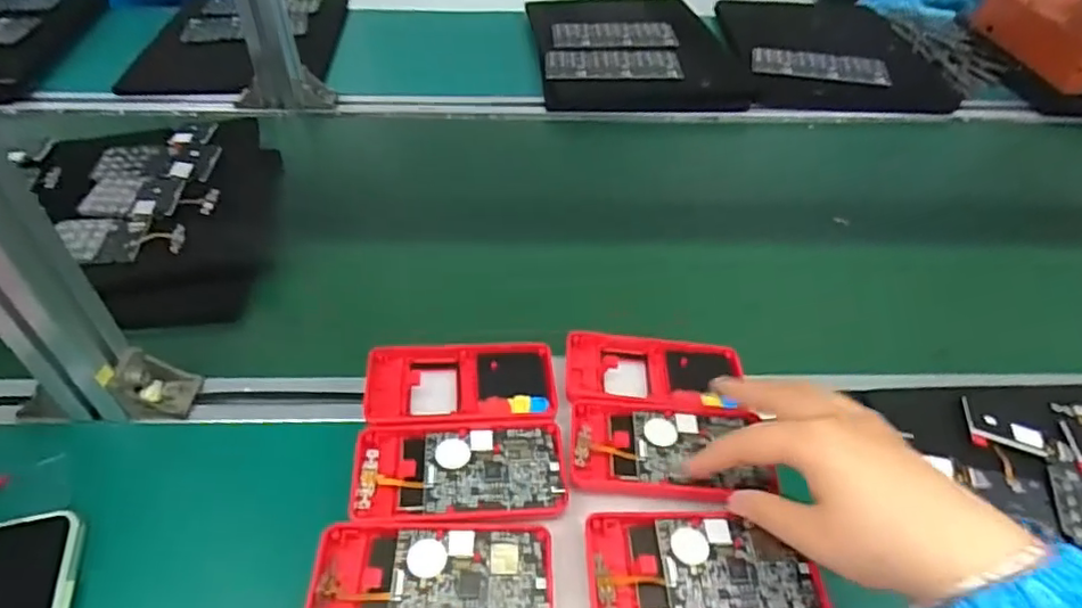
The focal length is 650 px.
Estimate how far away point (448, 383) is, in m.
0.421
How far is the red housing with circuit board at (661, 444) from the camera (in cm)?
39.8
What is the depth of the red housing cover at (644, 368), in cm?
44.8
